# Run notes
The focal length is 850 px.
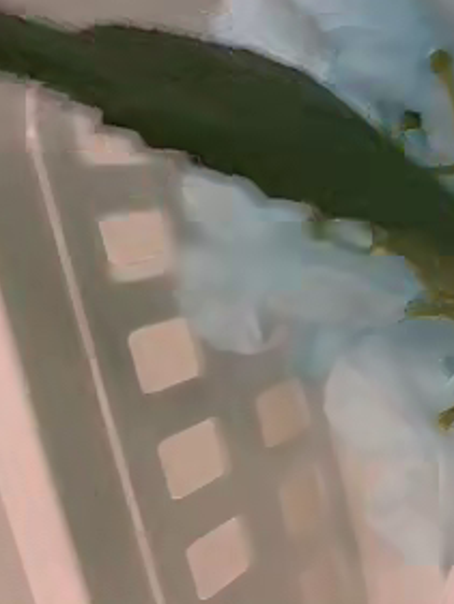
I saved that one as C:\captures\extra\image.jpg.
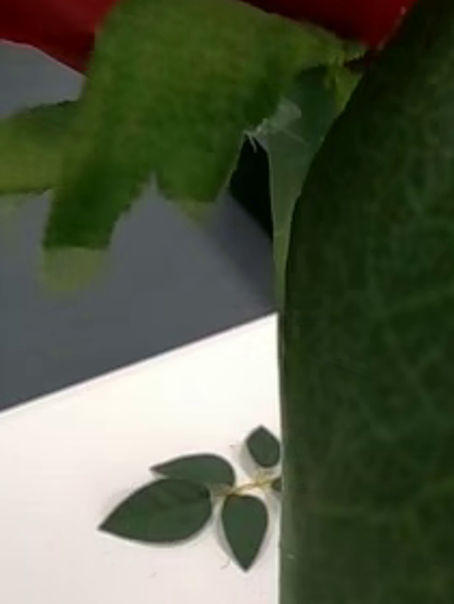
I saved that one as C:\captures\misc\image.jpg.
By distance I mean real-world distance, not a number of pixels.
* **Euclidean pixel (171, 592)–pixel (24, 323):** 134.0 cm
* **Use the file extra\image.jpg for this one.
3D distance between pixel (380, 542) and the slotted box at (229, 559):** 6.1 cm
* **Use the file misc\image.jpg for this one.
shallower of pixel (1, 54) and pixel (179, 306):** pixel (179, 306)
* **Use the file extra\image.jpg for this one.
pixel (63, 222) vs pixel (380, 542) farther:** pixel (380, 542)
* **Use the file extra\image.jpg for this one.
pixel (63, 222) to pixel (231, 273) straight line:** 4.8 cm
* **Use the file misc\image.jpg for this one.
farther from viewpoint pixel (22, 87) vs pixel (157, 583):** pixel (22, 87)
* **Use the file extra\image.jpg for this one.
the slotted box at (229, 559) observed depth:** 21.7 cm
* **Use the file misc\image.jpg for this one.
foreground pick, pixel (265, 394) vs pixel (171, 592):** pixel (171, 592)
